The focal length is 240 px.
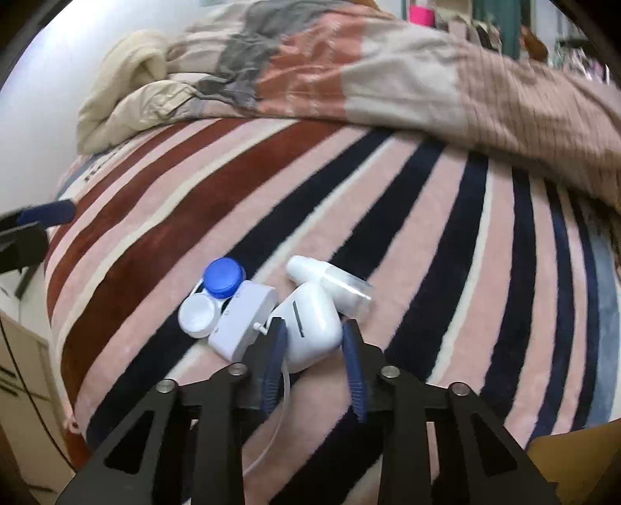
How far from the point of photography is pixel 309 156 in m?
0.250

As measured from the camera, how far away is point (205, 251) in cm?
18.4

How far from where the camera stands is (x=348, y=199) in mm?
205

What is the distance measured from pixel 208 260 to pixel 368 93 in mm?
283

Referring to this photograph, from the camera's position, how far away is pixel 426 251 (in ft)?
0.554

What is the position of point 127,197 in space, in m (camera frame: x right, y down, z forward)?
(-0.252, -0.092, 0.248)

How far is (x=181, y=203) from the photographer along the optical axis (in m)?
0.222

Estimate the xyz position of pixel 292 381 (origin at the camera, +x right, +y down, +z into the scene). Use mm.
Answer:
(-11, 68, 129)

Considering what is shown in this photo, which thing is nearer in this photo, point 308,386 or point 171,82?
point 308,386

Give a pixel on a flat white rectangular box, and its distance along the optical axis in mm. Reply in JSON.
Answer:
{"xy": [243, 324], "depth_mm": 135}

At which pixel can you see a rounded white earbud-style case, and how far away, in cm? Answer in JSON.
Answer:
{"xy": [314, 330], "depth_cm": 10.9}

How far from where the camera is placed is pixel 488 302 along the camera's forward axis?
0.457 ft

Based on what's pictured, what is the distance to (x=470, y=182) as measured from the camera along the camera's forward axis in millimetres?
216

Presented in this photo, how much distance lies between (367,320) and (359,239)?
0.210 ft

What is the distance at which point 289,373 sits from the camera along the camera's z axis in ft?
0.427

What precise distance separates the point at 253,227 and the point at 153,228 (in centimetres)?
11.5

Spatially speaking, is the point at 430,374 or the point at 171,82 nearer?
the point at 430,374

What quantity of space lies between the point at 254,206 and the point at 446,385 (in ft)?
0.673

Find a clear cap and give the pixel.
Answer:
(352, 295)

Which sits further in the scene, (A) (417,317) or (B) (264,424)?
(A) (417,317)
